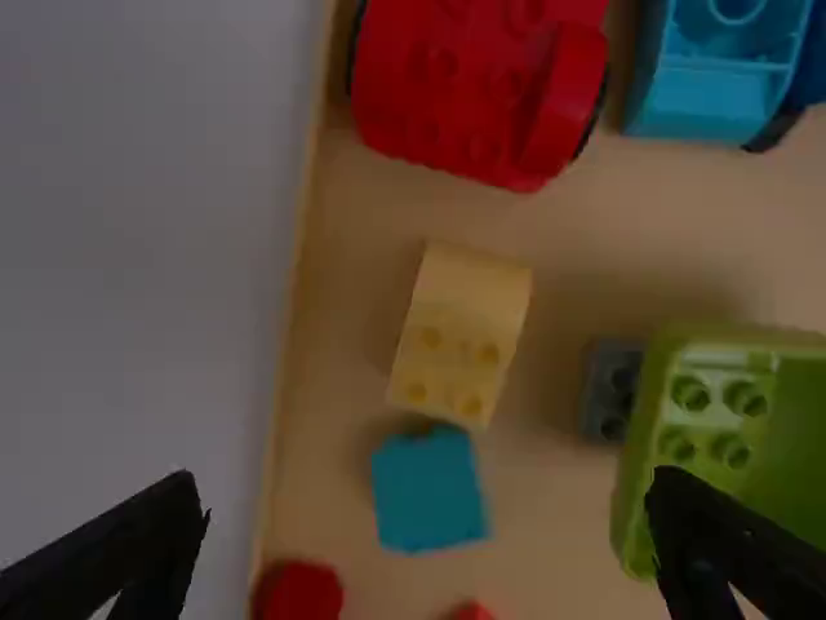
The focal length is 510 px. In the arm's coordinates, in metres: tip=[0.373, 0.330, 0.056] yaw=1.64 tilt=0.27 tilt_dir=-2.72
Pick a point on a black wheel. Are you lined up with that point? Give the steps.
Black wheel: pixel (584, 138)
Where the gripper would land: (443, 395)
Gap right in the image ≈ 0.035 m
Gap up in the image ≈ 0.071 m
Image right, in the arm's axes = (cos(yaw), sin(yaw)) = (cos(1.64), sin(1.64)) = (-0.069, 0.998)
Image up, in the arm's axes = (-sin(yaw), cos(yaw)) = (-0.998, -0.069)
Move = gap right * image right + gap up * image up = 0.035 * (-0.069, 0.998) + 0.071 * (-0.998, -0.069) = (-0.073, 0.030) m
Goal = tip + move = (0.373, 0.330) + (-0.073, 0.030) = (0.300, 0.360) m
Length of the move = sqrt((-0.073)^2 + 0.030^2) = 0.079 m
Lined up (within 0.02 m)? 0.079 >= 0.02, so no
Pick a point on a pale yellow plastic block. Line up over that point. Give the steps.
Pale yellow plastic block: pixel (471, 296)
Where the gripper would land: (443, 395)
Gap right in the image ≈ 0.008 m
Gap up in the image ≈ 0.030 m
Image right, in the arm's axes = (cos(yaw), sin(yaw)) = (cos(1.64), sin(1.64)) = (-0.069, 0.998)
Image up, in the arm's axes = (-sin(yaw), cos(yaw)) = (-0.998, -0.069)
Move = gap right * image right + gap up * image up = 0.008 * (-0.069, 0.998) + 0.030 * (-0.998, -0.069) = (-0.030, 0.006) m
Goal = tip + move = (0.373, 0.330) + (-0.030, 0.006) = (0.343, 0.336) m
Length of the move = sqrt((-0.030)^2 + 0.006^2) = 0.031 m
Already lined up (within 0.02 m)? 0.031 >= 0.02, so no
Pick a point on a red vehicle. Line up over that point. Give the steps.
Red vehicle: pixel (483, 91)
Where the gripper would land: (443, 395)
Gap right in the image ≈ 0.010 m
Gap up in the image ≈ 0.082 m
Image right, in the arm's axes = (cos(yaw), sin(yaw)) = (cos(1.64), sin(1.64)) = (-0.069, 0.998)
Image up, in the arm's axes = (-sin(yaw), cos(yaw)) = (-0.998, -0.069)
Move = gap right * image right + gap up * image up = 0.010 * (-0.069, 0.998) + 0.082 * (-0.998, -0.069) = (-0.083, 0.004) m
Goal = tip + move = (0.373, 0.330) + (-0.083, 0.004) = (0.290, 0.334) m
Length of the move = sqrt((-0.083)^2 + 0.004^2) = 0.083 m
Already lined up (within 0.02 m)? 0.083 >= 0.02, so no
